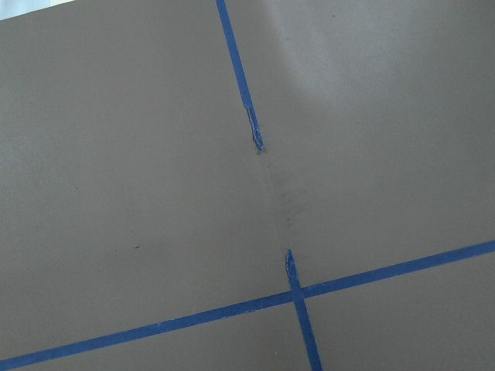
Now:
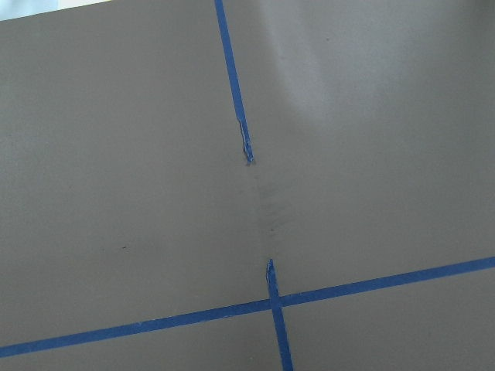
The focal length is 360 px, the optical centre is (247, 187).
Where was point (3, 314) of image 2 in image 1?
[19, 322]
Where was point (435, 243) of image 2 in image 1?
[461, 223]
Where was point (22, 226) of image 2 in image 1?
[31, 231]
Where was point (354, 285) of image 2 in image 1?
[378, 271]
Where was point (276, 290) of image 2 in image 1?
[297, 281]
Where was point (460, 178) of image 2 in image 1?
[483, 152]
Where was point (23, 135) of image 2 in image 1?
[25, 138]
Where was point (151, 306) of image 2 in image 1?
[169, 305]
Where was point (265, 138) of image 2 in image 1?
[275, 124]
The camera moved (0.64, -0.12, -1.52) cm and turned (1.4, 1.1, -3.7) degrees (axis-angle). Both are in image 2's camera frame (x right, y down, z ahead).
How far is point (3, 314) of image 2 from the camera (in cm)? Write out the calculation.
In image 1: (19, 322)
Lens distortion: small
Without the rotation = (19, 322) rotated by (-1.4, -1.1, 3.7) degrees = (-2, 318)
Parallax in x = -2 - 3 = -5 px, too small to triangulate
Depth: about 36.2 cm
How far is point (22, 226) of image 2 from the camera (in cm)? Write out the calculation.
In image 1: (31, 231)
Lens distortion: small
Without the rotation = (31, 231) rotated by (-1.4, -1.1, 3.7) degrees = (18, 226)
Parallax in x = 18 - 22 = -4 px, too small to triangulate
Depth: about 38.7 cm
